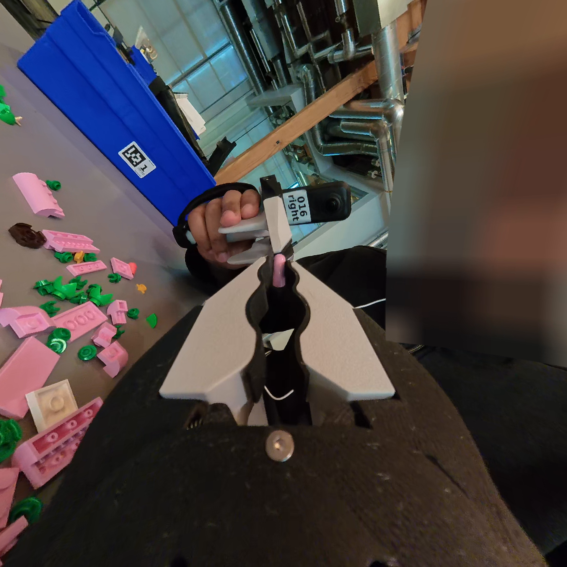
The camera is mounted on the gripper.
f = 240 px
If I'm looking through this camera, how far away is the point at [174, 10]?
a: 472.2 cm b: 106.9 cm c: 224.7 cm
a

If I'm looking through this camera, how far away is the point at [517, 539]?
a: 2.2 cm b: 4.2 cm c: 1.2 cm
b

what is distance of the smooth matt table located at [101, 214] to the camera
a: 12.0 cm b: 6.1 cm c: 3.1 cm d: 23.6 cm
d

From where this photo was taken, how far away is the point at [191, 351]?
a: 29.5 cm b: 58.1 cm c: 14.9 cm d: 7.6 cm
d

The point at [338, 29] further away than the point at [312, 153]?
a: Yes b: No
b

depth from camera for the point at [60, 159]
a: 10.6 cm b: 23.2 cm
b

